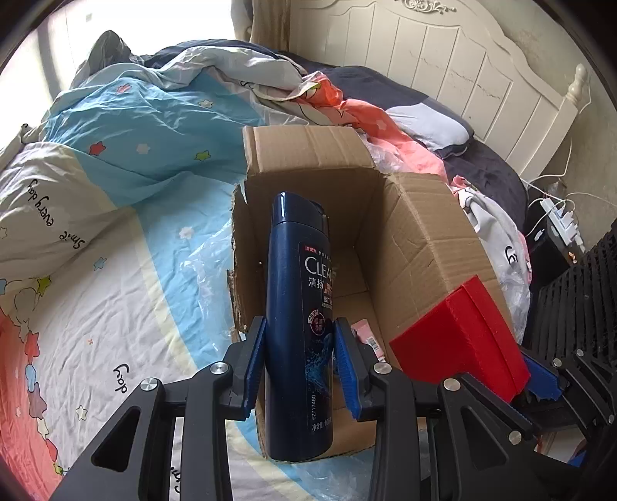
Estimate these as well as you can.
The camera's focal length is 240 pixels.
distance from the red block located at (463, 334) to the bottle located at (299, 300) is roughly 8 cm
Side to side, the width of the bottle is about 3 cm.
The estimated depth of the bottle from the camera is 10 cm.
